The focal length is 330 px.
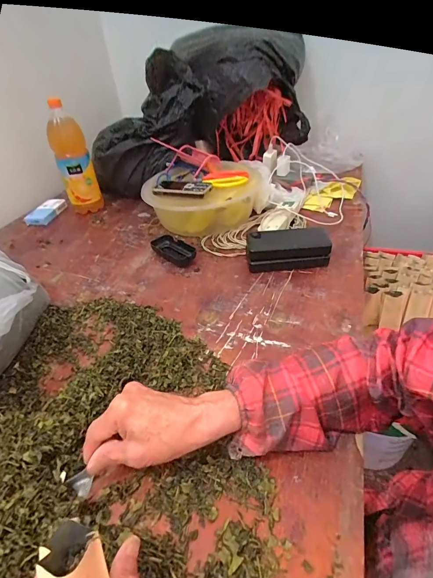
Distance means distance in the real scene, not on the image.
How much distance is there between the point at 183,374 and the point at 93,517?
184 mm

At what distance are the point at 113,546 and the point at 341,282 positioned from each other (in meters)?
0.496

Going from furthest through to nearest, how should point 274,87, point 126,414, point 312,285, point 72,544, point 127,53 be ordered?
point 127,53
point 274,87
point 312,285
point 126,414
point 72,544

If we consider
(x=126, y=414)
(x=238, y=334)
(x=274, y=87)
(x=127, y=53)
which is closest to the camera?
(x=126, y=414)

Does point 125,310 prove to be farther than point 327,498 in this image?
Yes

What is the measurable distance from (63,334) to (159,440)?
30.4 cm

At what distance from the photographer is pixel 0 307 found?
39.3 cm

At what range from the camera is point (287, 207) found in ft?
2.449

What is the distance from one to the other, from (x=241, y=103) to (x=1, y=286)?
78.6 cm

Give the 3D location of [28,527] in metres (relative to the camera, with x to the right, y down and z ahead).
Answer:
(-0.174, 0.220, 0.301)

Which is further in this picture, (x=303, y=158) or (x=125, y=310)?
(x=303, y=158)

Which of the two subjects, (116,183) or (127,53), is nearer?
(116,183)

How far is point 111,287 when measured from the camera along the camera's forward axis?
63.2cm

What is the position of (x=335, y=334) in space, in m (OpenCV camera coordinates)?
(0.180, 0.069, 0.493)

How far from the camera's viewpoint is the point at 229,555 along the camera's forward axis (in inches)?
11.59

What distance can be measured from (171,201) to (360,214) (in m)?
0.435

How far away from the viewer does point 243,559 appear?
0.959 ft

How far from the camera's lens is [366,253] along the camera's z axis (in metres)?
0.914

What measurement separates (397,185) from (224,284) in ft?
1.843

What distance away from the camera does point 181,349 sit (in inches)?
18.94

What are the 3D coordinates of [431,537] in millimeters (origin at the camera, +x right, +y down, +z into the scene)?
(192, 221, 289)

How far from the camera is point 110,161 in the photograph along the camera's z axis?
868 millimetres

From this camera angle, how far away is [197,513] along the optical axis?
0.327 metres
